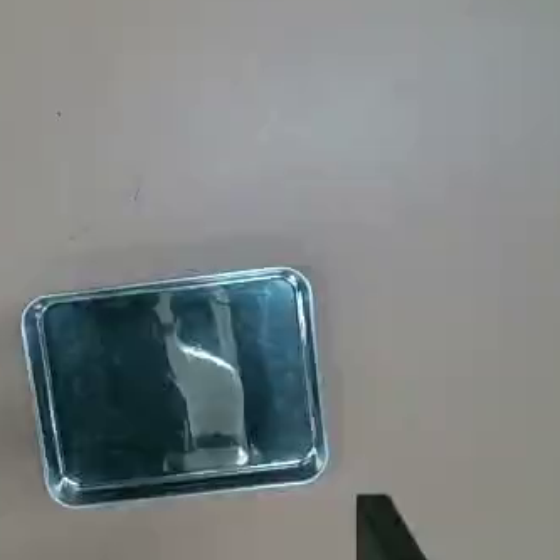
How much is the width of the emptied metal tray, in centimetres? No need to be exact. Format: JSON -> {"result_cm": 26}
